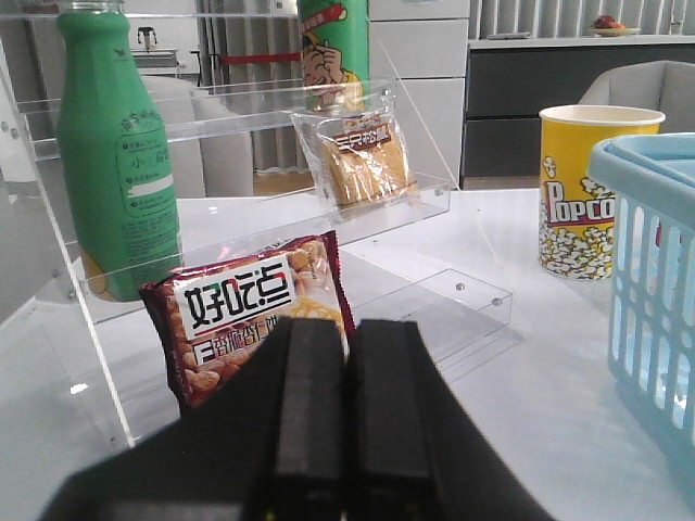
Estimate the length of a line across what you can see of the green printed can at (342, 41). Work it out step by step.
Physical size ~ 6.3 cm
Endpoints: (302, 43), (368, 40)
Apparent size = sqrt((368 - 302)**2 + (43 - 40)**2) = 66 px
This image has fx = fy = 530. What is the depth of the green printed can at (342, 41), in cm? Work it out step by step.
Distance = focal length * physical size / apparent size = 530 * 6.3 / 66 = 50.6 cm
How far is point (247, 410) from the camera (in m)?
0.081
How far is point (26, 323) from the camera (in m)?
0.541
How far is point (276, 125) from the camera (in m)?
0.474
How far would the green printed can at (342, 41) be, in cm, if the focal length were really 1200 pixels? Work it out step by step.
Distance = focal length * physical size / apparent size = 1200 * 6.3 / 66 = 114.5 cm
